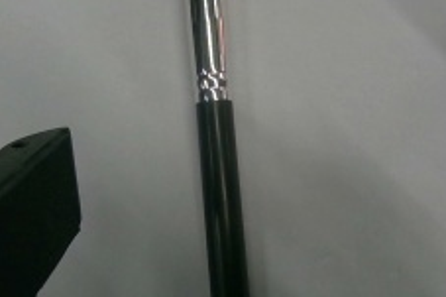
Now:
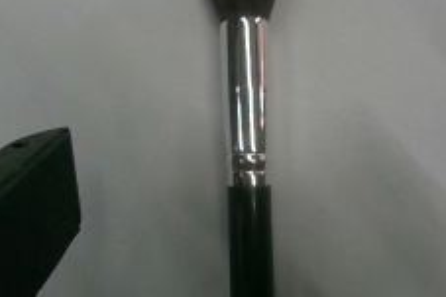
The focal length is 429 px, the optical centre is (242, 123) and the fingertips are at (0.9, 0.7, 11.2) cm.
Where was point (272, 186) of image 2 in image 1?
[234, 107]
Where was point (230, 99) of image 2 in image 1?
[193, 31]
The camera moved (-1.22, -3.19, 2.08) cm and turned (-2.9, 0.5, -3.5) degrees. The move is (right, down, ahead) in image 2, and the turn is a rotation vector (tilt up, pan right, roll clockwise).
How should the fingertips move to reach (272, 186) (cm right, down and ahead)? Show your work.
Match in image 1: (234, 107)
Lens distortion: small
With the camera's turn undone = (234, 107) rotated by (2.9, -0.5, 3.5) degrees = (232, 85)
Shift in y = 85 - 186 = -101 px
Pixels from centre = 85 - 123 = -38 px
Depth = (focal length * move down - pixels from centre * move ahead) / shift = (429 * (-3.19) - (-38) * 2.08) / (-101) = (-1368.51 - (-79.04)) / (-101) = -1289.47 / (-101) = 12.8 cm
Right of the camera = (x - centre x) * depth / focal length = (272 - 242) * 12.8 / 429 = 0.9 cm
Down from the camera = (y - centre y) * depth / focal length = (186 - 123) * 12.8 / 429 = 1.9 cm
From the fingertips = (right, down, depth) - fingertips = (0.9, 1.9, 12.8) - (0.9, 0.7, 11.2) = (0.0, 1.2, 1.6) cm
Is that point where the fingertips would close? maybe
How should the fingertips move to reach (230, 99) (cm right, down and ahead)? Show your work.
Match in image 1: (193, 31)
Lens distortion: small
With the camera's turn undone = (193, 31) rotated by (2.9, -0.5, 3.5) degrees = (195, 5)
Shift in y = 5 - 99 = -94 px
Pixels from centre = 5 - 123 = -118 px
Depth = (focal length * move down - pixels from centre * move ahead) / shift = (429 * (-3.19) - (-118) * 2.08) / (-94) = (-1368.51 - (-245.44)) / (-94) = -1123.07 / (-94) = 11.9 cm
Right of the camera = (x - centre x) * depth / focal length = (230 - 242) * 11.9 / 429 = -0.3 cm
Down from the camera = (y - centre y) * depth / focal length = (99 - 123) * 11.9 / 429 = -0.7 cm
From the fingertips = (right, down, depth) - fingertips = (-0.3, -0.7, 11.9) - (0.9, 0.7, 11.2) = (-1.2, -1.4, 0.7) cm
Is that point where the fingertips would close? maybe
